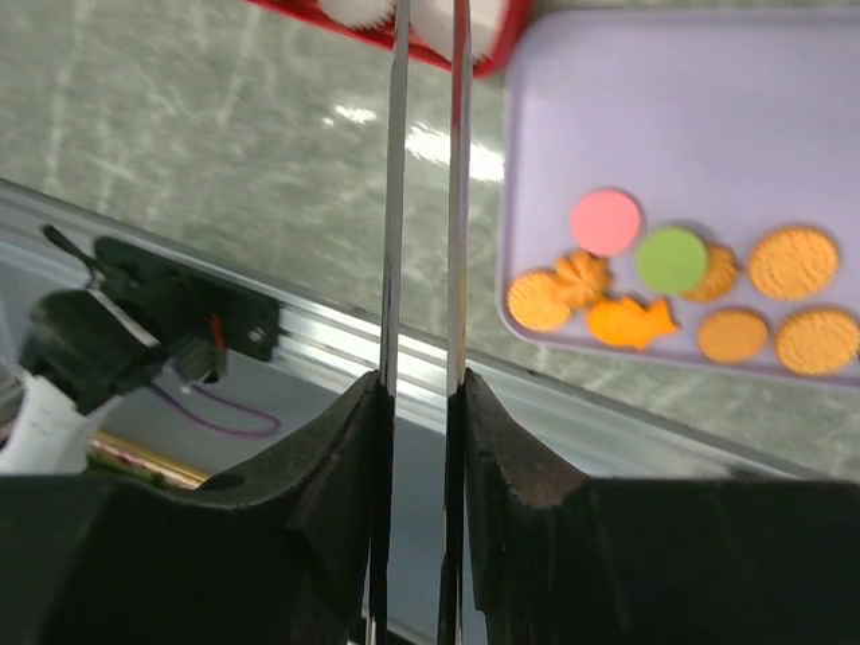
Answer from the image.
Would tapping the pink cookie from the right move it closer to the middle of the image?

Yes.

Does a rightward nudge carry the pink cookie away from the centre or toward the centre of the image?

Away from the centre.

